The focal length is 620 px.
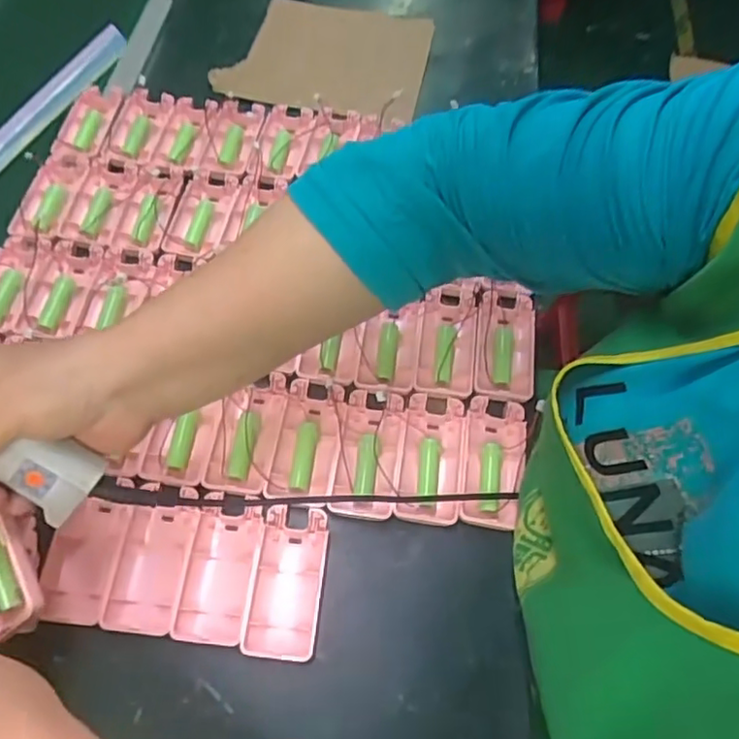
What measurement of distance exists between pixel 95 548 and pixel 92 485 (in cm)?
10.8

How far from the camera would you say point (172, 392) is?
0.34 m

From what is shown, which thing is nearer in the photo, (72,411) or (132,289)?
(72,411)

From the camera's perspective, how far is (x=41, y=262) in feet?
1.70

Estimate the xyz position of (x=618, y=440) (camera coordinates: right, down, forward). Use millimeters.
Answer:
(118, 34, 295)

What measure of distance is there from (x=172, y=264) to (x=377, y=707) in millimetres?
374

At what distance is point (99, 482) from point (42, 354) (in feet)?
0.25

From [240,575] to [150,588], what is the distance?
0.190 feet

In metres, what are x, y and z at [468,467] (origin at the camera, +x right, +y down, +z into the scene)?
(0.072, 0.071, 0.448)

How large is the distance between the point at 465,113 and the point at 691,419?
196 millimetres

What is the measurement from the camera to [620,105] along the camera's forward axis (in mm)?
289

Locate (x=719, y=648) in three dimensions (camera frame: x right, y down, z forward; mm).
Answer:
(127, 101, 224)

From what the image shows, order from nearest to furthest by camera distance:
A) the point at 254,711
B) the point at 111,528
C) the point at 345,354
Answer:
the point at 254,711
the point at 111,528
the point at 345,354

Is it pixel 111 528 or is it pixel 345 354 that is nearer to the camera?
pixel 111 528

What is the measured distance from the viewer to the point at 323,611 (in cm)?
40.2

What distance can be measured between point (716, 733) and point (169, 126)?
631 mm

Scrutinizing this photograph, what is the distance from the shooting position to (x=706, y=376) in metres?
0.26

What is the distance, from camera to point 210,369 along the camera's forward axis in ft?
1.10

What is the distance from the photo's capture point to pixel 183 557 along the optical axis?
1.355 feet

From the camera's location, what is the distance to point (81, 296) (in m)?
0.51

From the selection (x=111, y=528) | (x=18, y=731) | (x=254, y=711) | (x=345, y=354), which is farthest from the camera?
(x=345, y=354)

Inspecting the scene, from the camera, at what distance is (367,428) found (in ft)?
1.54

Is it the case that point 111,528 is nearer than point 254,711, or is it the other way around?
point 254,711
